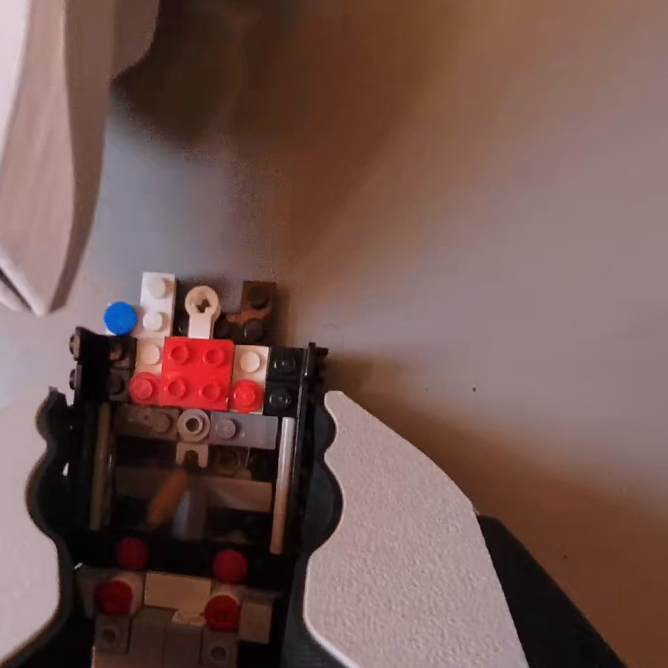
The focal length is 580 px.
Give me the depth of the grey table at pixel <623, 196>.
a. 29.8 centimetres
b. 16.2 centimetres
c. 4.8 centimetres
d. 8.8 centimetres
b
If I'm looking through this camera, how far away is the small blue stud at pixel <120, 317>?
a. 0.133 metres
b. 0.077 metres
a
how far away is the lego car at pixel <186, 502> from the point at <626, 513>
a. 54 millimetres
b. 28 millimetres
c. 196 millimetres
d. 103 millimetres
d
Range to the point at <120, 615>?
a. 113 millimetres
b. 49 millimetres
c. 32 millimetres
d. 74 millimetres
a
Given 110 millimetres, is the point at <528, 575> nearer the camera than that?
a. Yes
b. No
a
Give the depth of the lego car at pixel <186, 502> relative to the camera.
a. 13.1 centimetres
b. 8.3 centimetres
a
